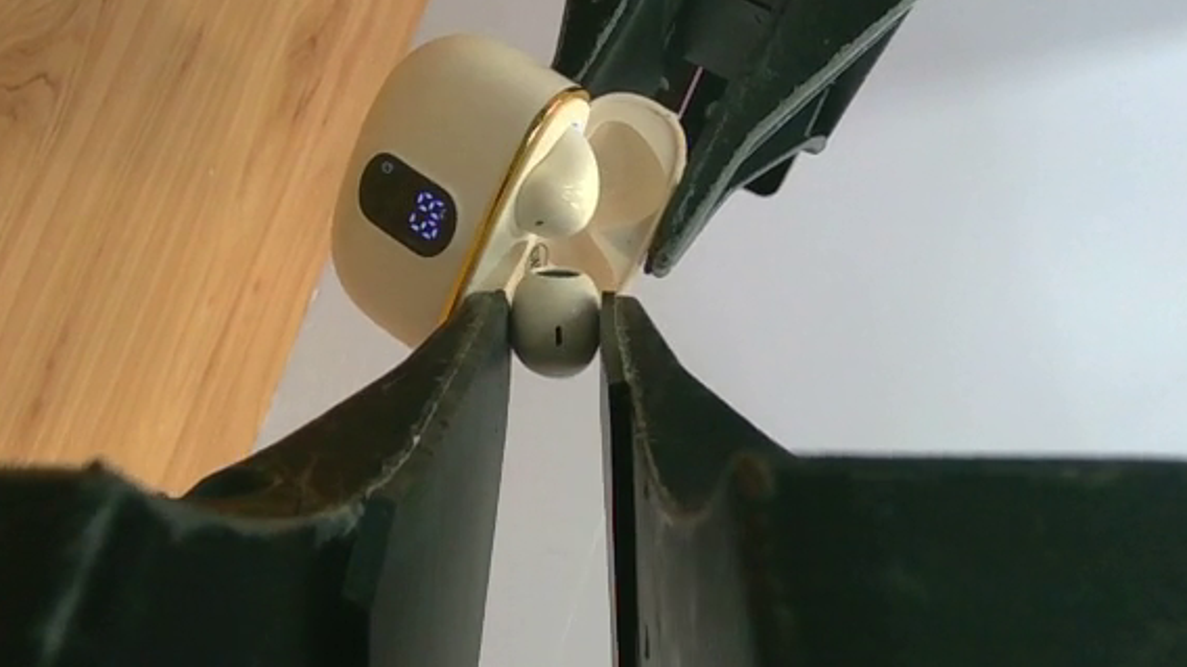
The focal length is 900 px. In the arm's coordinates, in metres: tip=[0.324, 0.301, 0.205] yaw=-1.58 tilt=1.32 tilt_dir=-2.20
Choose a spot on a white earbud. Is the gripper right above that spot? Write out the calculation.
White earbud: at (556, 316)
Spot straight below the gripper: (372, 265)
Error right in the image ~ 0.001 m
Error up in the image ~ 0.013 m (measured parallel to the ground, though from here the point appears below the landing spot)
Image right, in the arm's axes = (cos(yaw), sin(yaw)) = (cos(-1.58), sin(-1.58)) = (-0.009, -1.000)
Image up, in the arm's axes = (-sin(yaw), cos(yaw)) = (1.000, -0.009)
Move = error right * image right + error up * image up = 0.001 * (-0.009, -1.000) + 0.013 * (1.000, -0.009) = (0.013, -0.001) m
Goal = tip + move = (0.324, 0.301) + (0.013, -0.001) = (0.337, 0.300) m
Length of the move = sqrt(0.013**2 + (-0.001)**2) = 0.013 m
Lined up (within 0.02 m)? 0.013 < 0.02, so yes
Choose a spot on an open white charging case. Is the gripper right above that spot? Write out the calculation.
Open white charging case: at (414, 203)
Spot straight below the gripper: (372, 265)
Error right in the image ~ 0.011 m
Error up in the image ~ 0.013 m
Image right, in the arm's axes = (cos(yaw), sin(yaw)) = (cos(-1.58), sin(-1.58)) = (-0.009, -1.000)
Image up, in the arm's axes = (-sin(yaw), cos(yaw)) = (1.000, -0.009)
Move = error right * image right + error up * image up = 0.011 * (-0.009, -1.000) + 0.013 * (1.000, -0.009) = (0.013, -0.011) m
Goal = tip + move = (0.324, 0.301) + (0.013, -0.011) = (0.337, 0.290) m
Length of the move = sqrt(0.013**2 + (-0.011)**2) = 0.017 m
Lined up (within 0.02 m)? 0.017 < 0.02, so yes
